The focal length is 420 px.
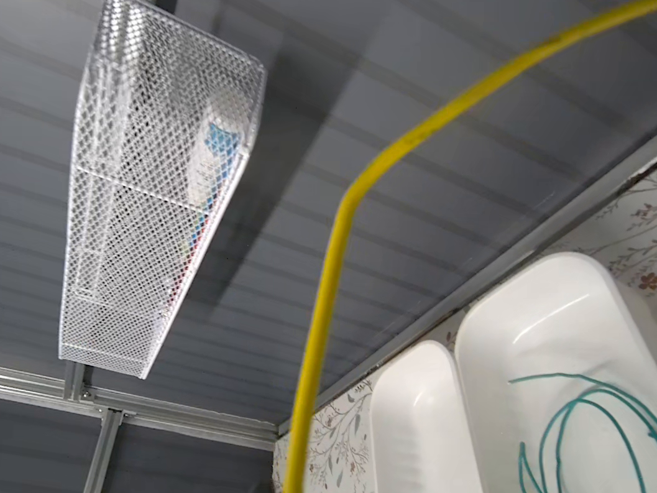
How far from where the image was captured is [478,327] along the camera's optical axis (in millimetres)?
453

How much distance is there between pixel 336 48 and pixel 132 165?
190mm

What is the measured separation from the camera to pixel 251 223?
1.635 ft

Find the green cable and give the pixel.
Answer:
[620, 484]

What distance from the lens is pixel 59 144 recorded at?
40.1 centimetres

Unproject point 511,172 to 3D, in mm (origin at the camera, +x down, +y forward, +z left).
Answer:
(-70, 463, -184)

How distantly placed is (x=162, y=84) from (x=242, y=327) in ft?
1.559

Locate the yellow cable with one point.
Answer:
(322, 322)

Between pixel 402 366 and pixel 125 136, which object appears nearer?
pixel 125 136

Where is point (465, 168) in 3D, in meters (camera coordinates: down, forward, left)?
(-0.074, 0.455, -0.136)

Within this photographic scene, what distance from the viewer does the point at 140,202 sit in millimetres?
303

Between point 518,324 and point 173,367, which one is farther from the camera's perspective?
point 173,367

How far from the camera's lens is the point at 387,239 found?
52.9cm

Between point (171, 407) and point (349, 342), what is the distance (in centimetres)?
46.7

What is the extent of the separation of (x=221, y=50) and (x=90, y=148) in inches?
4.56

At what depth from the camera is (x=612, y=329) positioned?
0.390 m

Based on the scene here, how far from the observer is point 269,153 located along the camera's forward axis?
0.426m

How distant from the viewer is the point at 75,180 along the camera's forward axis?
0.892 ft

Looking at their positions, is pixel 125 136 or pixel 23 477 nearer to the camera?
pixel 125 136
